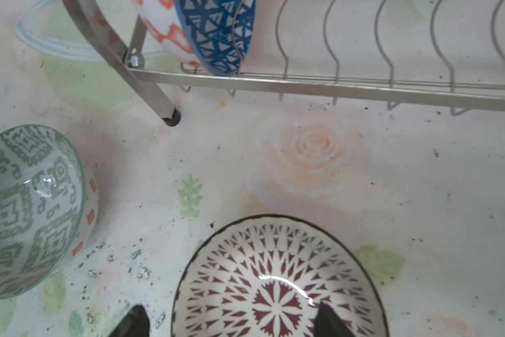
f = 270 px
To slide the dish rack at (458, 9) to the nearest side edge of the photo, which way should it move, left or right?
right
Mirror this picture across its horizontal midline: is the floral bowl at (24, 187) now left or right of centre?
left
